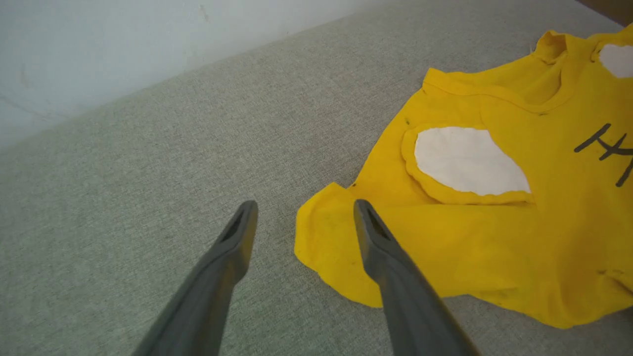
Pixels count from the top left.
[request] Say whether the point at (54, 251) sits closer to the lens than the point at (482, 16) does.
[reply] Yes
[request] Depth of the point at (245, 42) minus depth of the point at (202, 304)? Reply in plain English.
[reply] The point at (245, 42) is 32.3 cm farther back.
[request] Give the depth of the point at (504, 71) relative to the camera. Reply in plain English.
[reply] 23.3 cm or so.
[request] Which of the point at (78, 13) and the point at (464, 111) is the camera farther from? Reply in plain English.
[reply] Probably the point at (78, 13).
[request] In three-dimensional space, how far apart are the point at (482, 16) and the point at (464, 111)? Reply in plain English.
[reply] They're about 22.5 cm apart.
